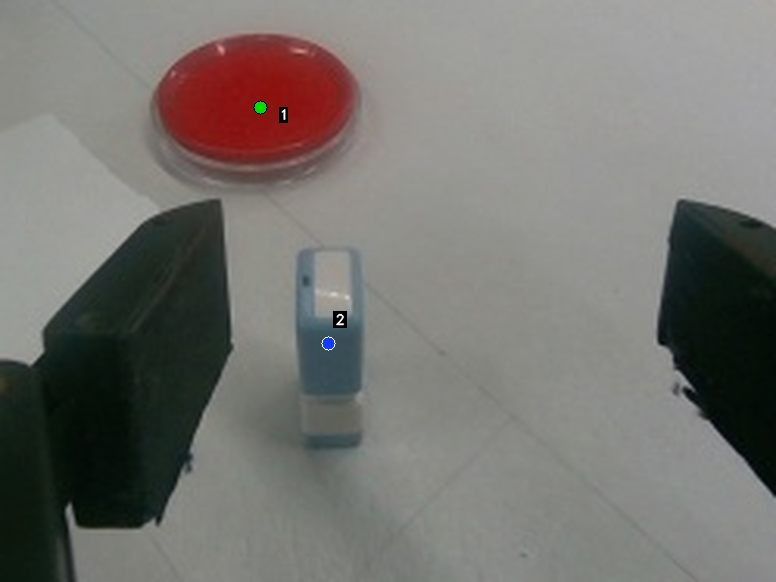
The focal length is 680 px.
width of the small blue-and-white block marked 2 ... 14 millimetres.
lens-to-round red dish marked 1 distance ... 260 millimetres.
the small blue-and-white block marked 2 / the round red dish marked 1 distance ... 137 millimetres.
